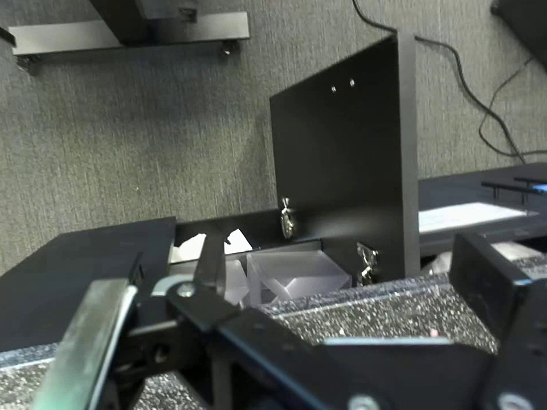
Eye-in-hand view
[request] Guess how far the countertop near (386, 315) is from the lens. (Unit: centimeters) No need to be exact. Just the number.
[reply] 46
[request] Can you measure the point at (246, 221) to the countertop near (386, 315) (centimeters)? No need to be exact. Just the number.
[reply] 79
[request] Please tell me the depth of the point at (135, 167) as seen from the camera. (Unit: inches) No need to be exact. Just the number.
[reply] 49
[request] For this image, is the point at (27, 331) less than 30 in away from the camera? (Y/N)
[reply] Y
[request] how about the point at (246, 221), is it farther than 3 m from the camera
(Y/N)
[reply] N
